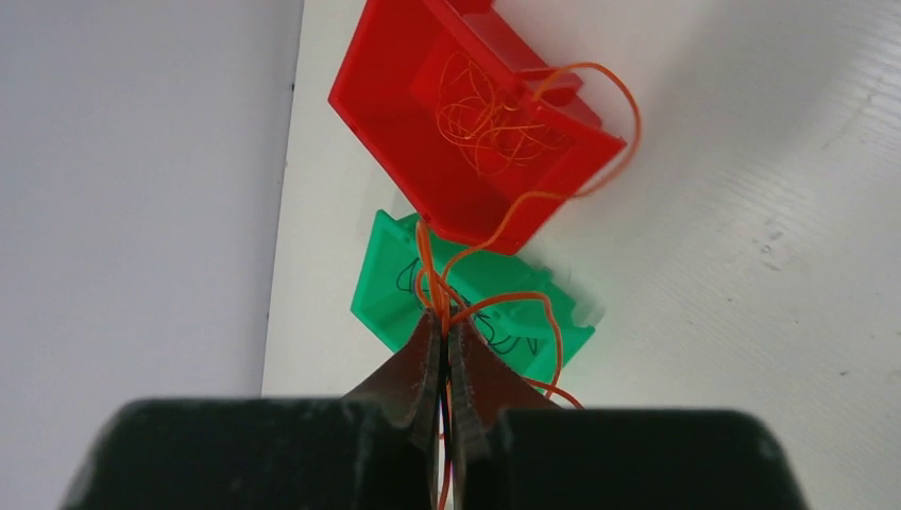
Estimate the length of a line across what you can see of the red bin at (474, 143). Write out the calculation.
Actual size ≈ 13.0 cm
Edges: (384, 167), (530, 49)
Size in pixels = sqrt((530 - 384)^2 + (167 - 49)^2) = 188 px
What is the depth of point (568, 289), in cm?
36.8
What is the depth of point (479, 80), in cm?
34.7
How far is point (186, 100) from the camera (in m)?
0.452
